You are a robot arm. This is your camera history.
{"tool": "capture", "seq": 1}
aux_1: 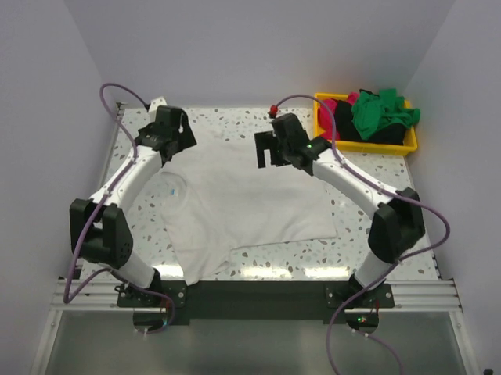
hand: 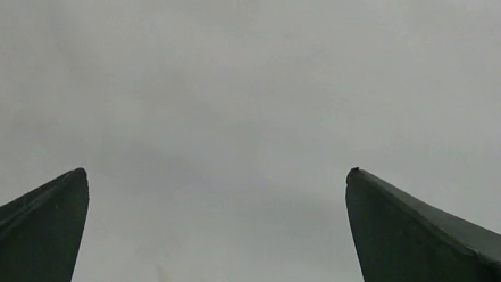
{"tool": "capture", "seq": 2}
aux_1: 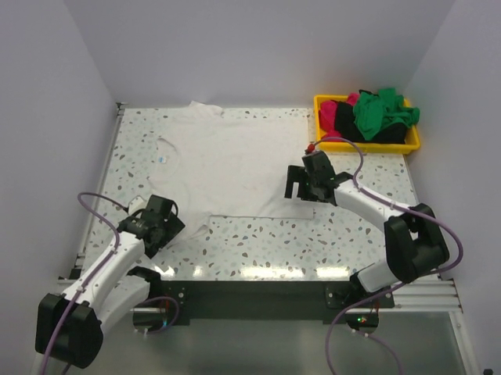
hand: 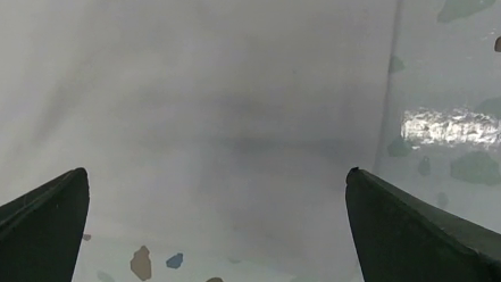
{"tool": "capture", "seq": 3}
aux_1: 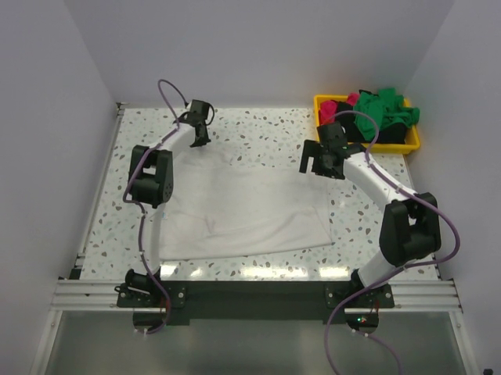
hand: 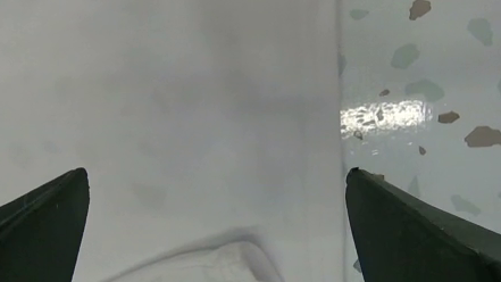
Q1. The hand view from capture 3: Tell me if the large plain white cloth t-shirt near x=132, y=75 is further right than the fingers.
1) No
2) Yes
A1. 1

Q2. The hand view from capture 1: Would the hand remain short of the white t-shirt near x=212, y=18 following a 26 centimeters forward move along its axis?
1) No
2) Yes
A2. 1

